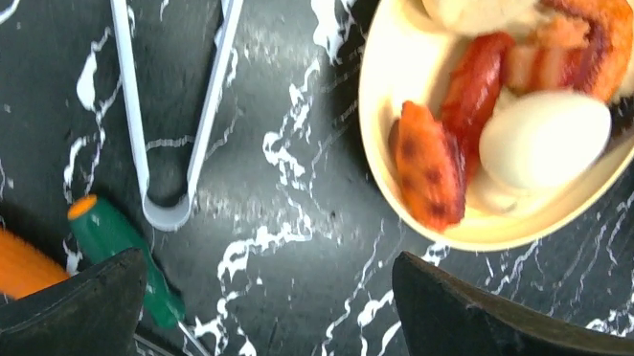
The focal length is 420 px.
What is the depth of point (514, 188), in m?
0.215
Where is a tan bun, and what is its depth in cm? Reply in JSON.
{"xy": [474, 2], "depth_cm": 19.6}
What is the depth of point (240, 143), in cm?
23.0
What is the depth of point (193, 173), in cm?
21.7
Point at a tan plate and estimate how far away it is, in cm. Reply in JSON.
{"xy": [412, 54], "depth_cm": 22.9}
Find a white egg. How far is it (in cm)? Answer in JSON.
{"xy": [542, 143], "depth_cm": 19.5}
